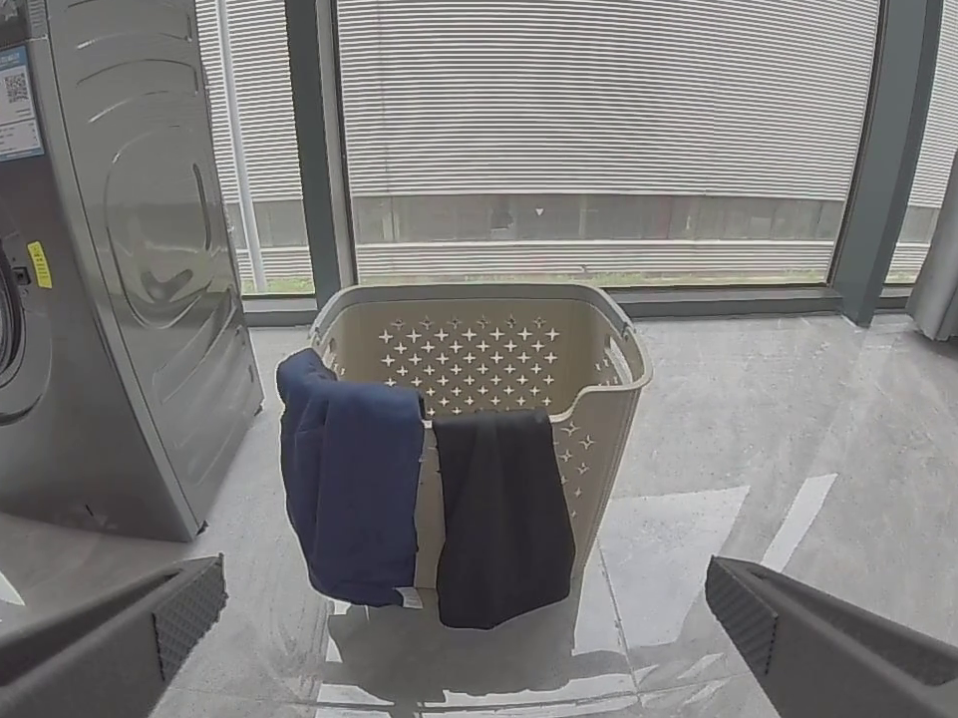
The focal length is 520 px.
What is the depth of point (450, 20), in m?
1.096
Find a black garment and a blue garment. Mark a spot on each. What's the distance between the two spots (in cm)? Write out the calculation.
Black garment: at (506, 519), depth ≈ 51.6 cm
Blue garment: at (347, 439), depth ≈ 48.3 cm
Gap in the image plane ≈ 18.5 cm
Depth gap = 51.6 - 48.3 = 3.3 cm
Distance = √(gap in the image plane² + depth gap²) = √(18.5² + 3.3²) = 18.8 cm
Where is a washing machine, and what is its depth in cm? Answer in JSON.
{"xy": [15, 236], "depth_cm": 47.6}
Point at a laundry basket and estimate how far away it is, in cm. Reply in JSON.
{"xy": [474, 348], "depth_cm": 76.2}
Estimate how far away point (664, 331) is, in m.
1.302
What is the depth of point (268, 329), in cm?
133.0
